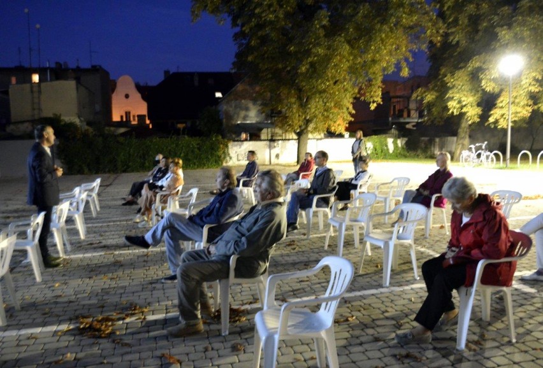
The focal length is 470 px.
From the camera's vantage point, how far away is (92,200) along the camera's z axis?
36.9 ft

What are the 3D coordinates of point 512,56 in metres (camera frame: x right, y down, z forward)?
(9.62, -5.09, 18.73)

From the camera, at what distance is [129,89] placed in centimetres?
5128

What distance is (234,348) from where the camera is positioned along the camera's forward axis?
3.80 meters

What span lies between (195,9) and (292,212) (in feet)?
51.6

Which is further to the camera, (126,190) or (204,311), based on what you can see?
(126,190)

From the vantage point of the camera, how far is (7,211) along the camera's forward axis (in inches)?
461

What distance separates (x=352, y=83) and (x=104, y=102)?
28.0 meters

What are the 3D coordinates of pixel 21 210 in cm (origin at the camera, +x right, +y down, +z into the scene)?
(-631, 67, 1186)

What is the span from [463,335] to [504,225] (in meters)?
0.93

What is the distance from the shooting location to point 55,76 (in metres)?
38.9

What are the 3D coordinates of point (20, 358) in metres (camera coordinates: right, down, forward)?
(-2.00, 1.39, 3.73)

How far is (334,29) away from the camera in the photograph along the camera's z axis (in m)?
21.2

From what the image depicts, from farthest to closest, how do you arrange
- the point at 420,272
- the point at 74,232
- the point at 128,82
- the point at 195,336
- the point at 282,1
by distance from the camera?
1. the point at 128,82
2. the point at 282,1
3. the point at 74,232
4. the point at 420,272
5. the point at 195,336

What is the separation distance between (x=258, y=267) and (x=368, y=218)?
2.16 m

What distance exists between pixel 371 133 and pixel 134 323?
4009 centimetres

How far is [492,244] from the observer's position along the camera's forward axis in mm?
3652

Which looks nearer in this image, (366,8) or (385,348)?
(385,348)

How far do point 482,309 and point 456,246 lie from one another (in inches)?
28.2

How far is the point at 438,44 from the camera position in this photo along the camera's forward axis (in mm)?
24234

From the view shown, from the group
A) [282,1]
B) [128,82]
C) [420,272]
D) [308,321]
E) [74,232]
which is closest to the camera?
[308,321]

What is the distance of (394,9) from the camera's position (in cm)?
1986

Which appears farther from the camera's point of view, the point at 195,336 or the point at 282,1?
the point at 282,1
